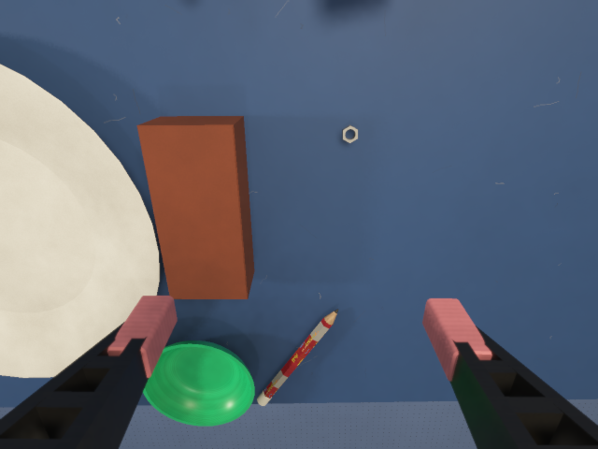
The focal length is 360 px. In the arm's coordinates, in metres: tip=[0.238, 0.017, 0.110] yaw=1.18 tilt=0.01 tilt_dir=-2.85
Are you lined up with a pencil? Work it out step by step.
Pencil: pixel (297, 358)
Going straight down, the gripper lands at: (302, 166)
Offset right in the picture: about -0.003 m
Offset up in the picture: about -0.164 m
Picture right, in the arm's axes = (cos(yaw), sin(yaw)) = (cos(1.18), sin(1.18)) = (0.381, 0.925)
Picture up, in the arm's axes = (-sin(yaw), cos(yaw)) = (-0.925, 0.381)
Move = offset right * picture right + offset up * picture up = -0.003 * (0.381, 0.925) + (-0.164) * (-0.925, 0.381) = (0.151, -0.065) m
Target = tip + move = (0.238, 0.017) + (0.151, -0.065) = (0.389, -0.048) m
Distance to move = sqrt(0.151^2 + (-0.065)^2) = 0.164 m
Lined up (within 0.02 m)? 0.164 >= 0.02, so no
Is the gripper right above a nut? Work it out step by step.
Nut: pixel (353, 137)
Going straight down, the gripper lands at: (302, 166)
Offset right in the picture: about 0.034 m
Offset up in the picture: about 0.020 m
Picture right, in the arm's axes = (cos(yaw), sin(yaw)) = (cos(1.18), sin(1.18)) = (0.381, 0.925)
Picture up, in the arm's axes = (-sin(yaw), cos(yaw)) = (-0.925, 0.381)
Move = offset right * picture right + offset up * picture up = 0.034 * (0.381, 0.925) + 0.020 * (-0.925, 0.381) = (-0.006, 0.039) m
Target = tip + move = (0.238, 0.017) + (-0.006, 0.039) = (0.232, 0.056) m
Distance to move = sqrt((-0.006)^2 + 0.039^2) = 0.039 m
Lined up (within 0.02 m)? 0.039 >= 0.02, so no
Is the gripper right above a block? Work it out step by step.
Block: pixel (201, 204)
Going straight down, the gripper lands at: (302, 166)
Offset right in the picture: about -0.061 m
Offset up in the picture: about -0.013 m
Picture right, in the arm's axes = (cos(yaw), sin(yaw)) = (cos(1.18), sin(1.18)) = (0.381, 0.925)
Picture up, in the arm's axes = (-sin(yaw), cos(yaw)) = (-0.925, 0.381)
Move = offset right * picture right + offset up * picture up = -0.061 * (0.381, 0.925) + (-0.013) * (-0.925, 0.381) = (-0.011, -0.061) m
Target = tip + move = (0.238, 0.017) + (-0.011, -0.061) = (0.227, -0.044) m
Distance to move = sqrt((-0.011)^2 + (-0.061)^2) = 0.062 m
Lined up (within 0.02 m)? 0.062 >= 0.02, so no
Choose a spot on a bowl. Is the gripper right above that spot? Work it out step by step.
Bowl: pixel (200, 383)
Going straight down, the gripper lands at: (302, 166)
Offset right in the picture: about -0.091 m
Offset up in the picture: about -0.203 m
Picture right, in the arm's axes = (cos(yaw), sin(yaw)) = (cos(1.18), sin(1.18)) = (0.381, 0.925)
Picture up, in the arm's axes = (-sin(yaw), cos(yaw)) = (-0.925, 0.381)
Move = offset right * picture right + offset up * picture up = -0.091 * (0.381, 0.925) + (-0.203) * (-0.925, 0.381) = (0.153, -0.162) m
Target = tip + move = (0.238, 0.017) + (0.153, -0.162) = (0.391, -0.145) m
Distance to move = sqrt(0.153^2 + (-0.162)^2) = 0.223 m
Lined up (within 0.02 m)? 0.223 >= 0.02, so no
